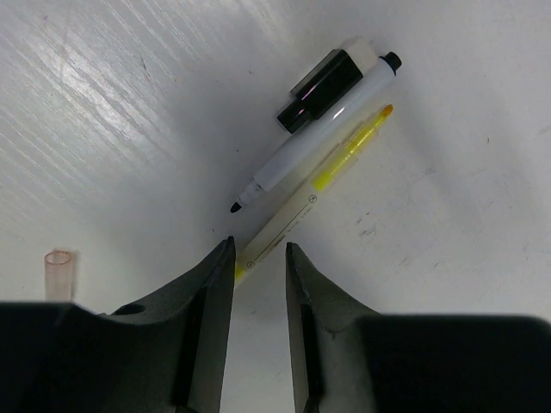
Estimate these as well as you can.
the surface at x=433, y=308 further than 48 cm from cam No.
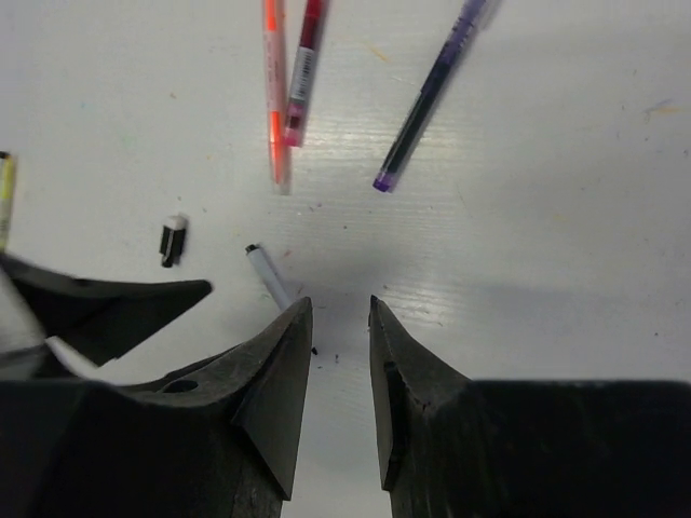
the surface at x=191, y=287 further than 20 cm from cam Yes.
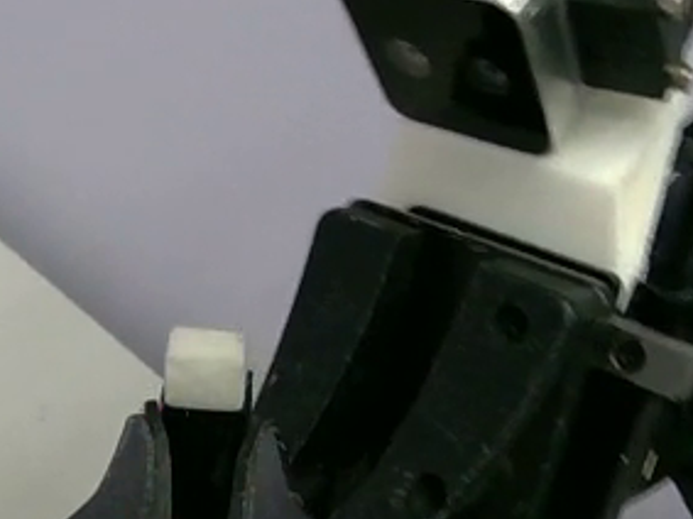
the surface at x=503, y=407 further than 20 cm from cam No.
